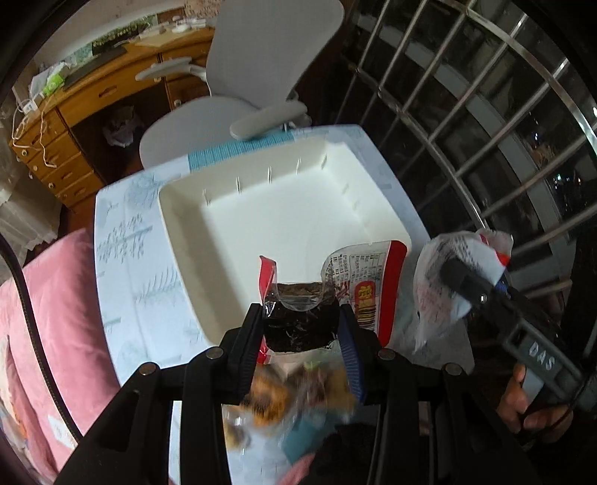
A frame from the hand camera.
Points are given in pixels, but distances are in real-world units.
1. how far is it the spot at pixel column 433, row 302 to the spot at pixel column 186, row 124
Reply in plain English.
It's about 34.7 inches.
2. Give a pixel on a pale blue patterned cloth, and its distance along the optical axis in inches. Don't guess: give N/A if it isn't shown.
column 123, row 261, 12.7 inches
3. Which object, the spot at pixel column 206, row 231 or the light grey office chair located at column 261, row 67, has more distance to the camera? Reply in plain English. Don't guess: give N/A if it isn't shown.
Probably the light grey office chair located at column 261, row 67.
